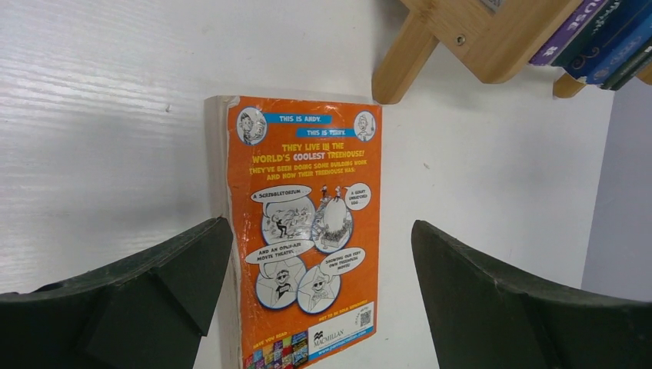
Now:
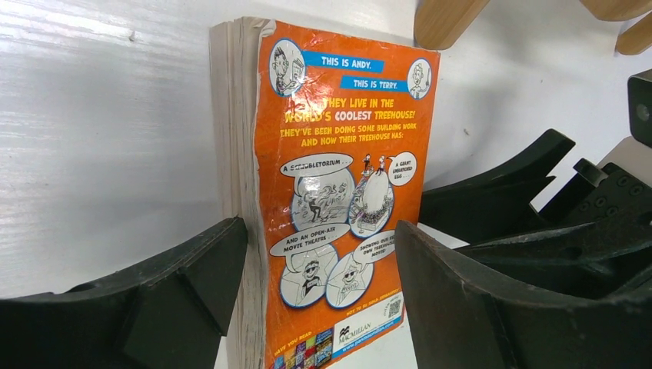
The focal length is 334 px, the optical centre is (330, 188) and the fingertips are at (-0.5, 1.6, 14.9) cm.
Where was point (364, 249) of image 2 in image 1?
[329, 263]
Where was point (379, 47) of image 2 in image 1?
[326, 105]
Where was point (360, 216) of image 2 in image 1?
[322, 234]
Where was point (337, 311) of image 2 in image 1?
[310, 316]
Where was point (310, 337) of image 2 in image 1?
[286, 337]
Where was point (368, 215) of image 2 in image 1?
[330, 234]
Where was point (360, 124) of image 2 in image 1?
[315, 163]
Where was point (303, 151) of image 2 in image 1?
[268, 184]
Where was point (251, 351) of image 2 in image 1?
[231, 340]
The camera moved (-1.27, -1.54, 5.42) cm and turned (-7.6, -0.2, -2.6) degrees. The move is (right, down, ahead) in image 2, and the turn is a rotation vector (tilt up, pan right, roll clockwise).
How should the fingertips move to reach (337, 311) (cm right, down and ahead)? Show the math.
Same point in image 1: (310, 316)
Lens distortion: small
With the camera's turn undone = (310, 316) rotated by (7.6, 0.2, 2.6) degrees = (307, 266)
Parallax in y = 266 − 311 = -45 px
Pixels from centre = 266 − 188 = 78 px
Depth = (focal length × move down − pixels from centre × move ahead) ÷ parallax = (334 × (-1.54) − 78 × 5.42) ÷ (-45) = (-514.36 − 422.76) ÷ (-45) = -937.12 ÷ (-45) = 20.8 cm
Right of the camera = (x − centre x) × depth ÷ focal length = (337 − 330) × 20.8 ÷ 334 = 0.4 cm
Down from the camera = (y − centre y) × depth ÷ focal length = (311 − 188) × 20.8 ÷ 334 = 7.7 cm
From the fingertips = (right, down, depth) − fingertips = (0.4, 7.7, 20.8) − (-0.5, 1.6, 14.9) = (0.9, 6.1, 5.9) cm
Between the fingers? no
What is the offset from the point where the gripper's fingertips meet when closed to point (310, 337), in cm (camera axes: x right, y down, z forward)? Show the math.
Same point in image 1: (286, 337)
Lens distortion: small
With the camera's turn undone = (286, 337) rotated by (7.6, 0.2, 2.6) degrees = (284, 285)
Parallax in y = 285 − 337 = -52 px
Pixels from centre = 285 − 188 = 97 px
Depth = (focal length × move down − pixels from centre × move ahead) ÷ parallax = (334 × (-1.54) − 97 × 5.42) ÷ (-52) = (-514.36 − 525.74) ÷ (-52) = -1040.1 ÷ (-52) = 20.0 cm
Right of the camera = (x − centre x) × depth ÷ focal length = (310 − 330) × 20.0 ÷ 334 = -1.2 cm
Down from the camera = (y − centre y) × depth ÷ focal length = (337 − 188) × 20.0 ÷ 334 = 8.9 cm
From the fingertips = (right, down, depth) − fingertips = (-1.2, 8.9, 20.0) − (-0.5, 1.6, 14.9) = (-0.7, 7.3, 5.1) cm
Between the fingers? no
